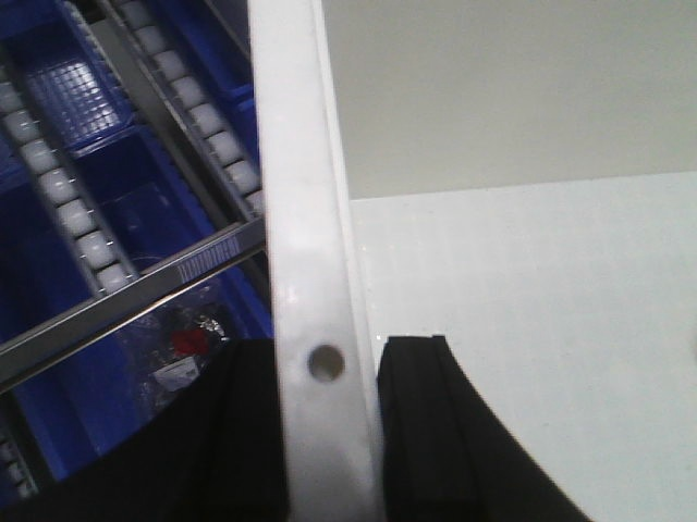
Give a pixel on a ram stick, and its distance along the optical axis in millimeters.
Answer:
I don't see the ram stick anywhere in the frame.
Tell me the distance between the camera and the point at <415, 236>. Use millimeters. Use a full sentence.
Answer:
The camera is separated from the point at <415, 236> by 337 mm.
The roller rack seen at <65, 208> — depth? Use millimeters. Use a full sentence.
Answer:
Measured from the camera, the roller rack seen at <65, 208> is 502 mm away.
